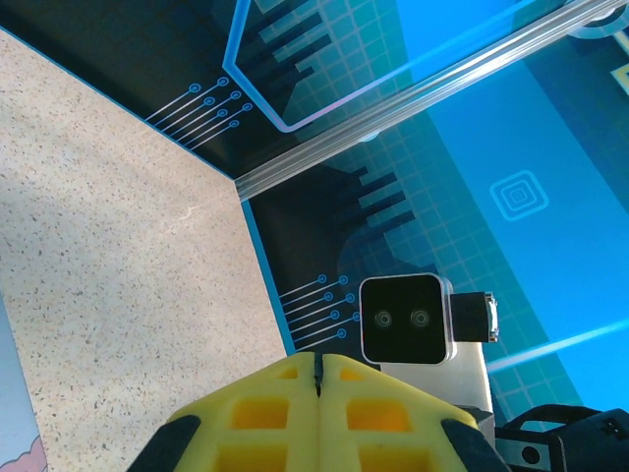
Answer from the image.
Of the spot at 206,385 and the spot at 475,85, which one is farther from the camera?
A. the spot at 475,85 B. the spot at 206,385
A
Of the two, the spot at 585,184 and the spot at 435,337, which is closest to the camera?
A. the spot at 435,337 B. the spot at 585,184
A
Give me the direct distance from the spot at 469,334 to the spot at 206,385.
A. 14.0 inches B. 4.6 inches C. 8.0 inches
A
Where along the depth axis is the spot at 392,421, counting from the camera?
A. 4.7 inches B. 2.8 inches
B
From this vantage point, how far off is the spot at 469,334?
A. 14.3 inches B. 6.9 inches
B
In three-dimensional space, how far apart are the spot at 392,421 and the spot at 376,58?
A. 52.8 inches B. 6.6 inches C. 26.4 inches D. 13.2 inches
C
